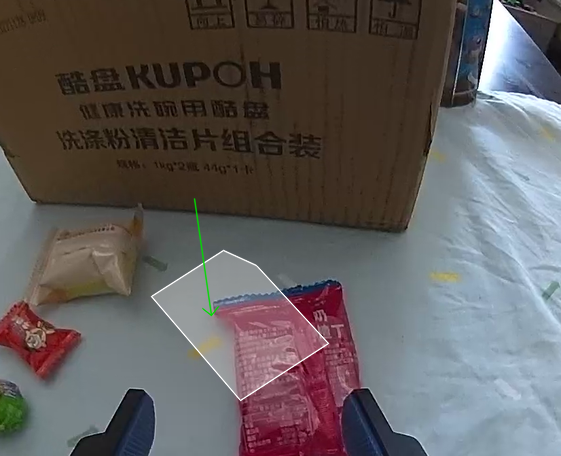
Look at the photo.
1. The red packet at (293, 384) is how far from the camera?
144 mm
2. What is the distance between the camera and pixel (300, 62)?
147 mm
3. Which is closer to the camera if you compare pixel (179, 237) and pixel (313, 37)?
pixel (313, 37)
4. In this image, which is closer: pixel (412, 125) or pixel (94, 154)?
pixel (412, 125)
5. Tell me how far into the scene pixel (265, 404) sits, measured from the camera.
139 mm
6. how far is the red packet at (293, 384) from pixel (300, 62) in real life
118 mm
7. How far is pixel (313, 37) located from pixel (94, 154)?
127 mm
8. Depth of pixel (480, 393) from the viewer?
151 mm
